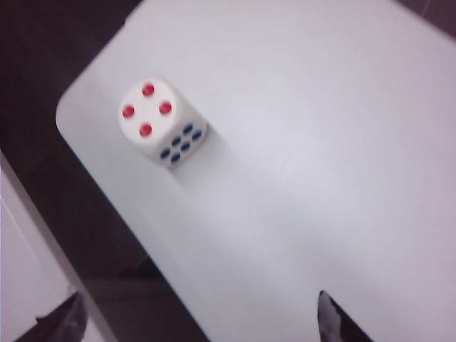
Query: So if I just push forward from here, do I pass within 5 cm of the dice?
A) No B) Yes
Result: A)
